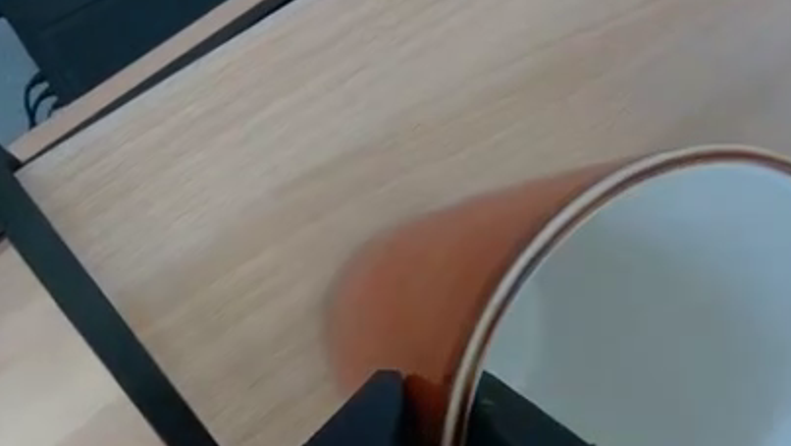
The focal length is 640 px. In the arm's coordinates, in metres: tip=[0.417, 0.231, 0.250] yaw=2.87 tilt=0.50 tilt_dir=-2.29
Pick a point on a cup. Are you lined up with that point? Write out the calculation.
Cup: at (754, 366)
Where the gripper would land: (329, 378)
Gap right in the picture ≈ 0.062 m
Gap up in the picture ≈ 0.006 m
Picture right, in the arm's axes = (cos(yaw), sin(yaw)) = (cos(2.87), sin(2.87)) = (-0.963, 0.268)
Picture up, in the arm's axes = (-sin(yaw), cos(yaw)) = (-0.268, -0.963)
Move = gap right × picture right + gap up × picture up = 0.062 × (-0.963, 0.268) + 0.006 × (-0.268, -0.963) = (-0.061, 0.011) m
Target = tip + move = (0.417, 0.231) + (-0.061, 0.011) = (0.356, 0.242) m
Distance to move = √((-0.061)² + 0.011²) = 0.062 m
Lined up (within 0.02 m)? 0.062 ≥ 0.02, so no
